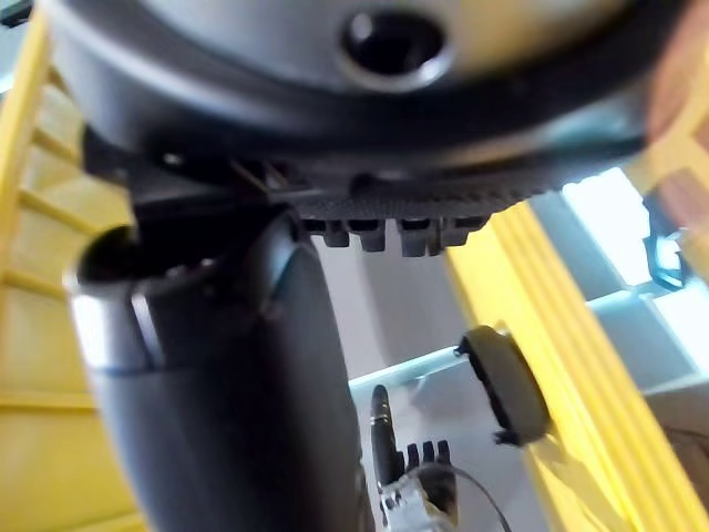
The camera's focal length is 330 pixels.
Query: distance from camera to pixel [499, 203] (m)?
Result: 0.074 meters
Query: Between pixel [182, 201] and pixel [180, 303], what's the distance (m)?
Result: 0.026 meters
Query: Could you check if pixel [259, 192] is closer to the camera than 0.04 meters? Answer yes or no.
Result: no
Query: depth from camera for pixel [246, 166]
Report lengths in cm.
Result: 6.0 centimeters
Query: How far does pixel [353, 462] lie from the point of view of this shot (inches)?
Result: 3.2 inches
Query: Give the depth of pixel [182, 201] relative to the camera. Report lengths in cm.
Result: 6.1 centimeters
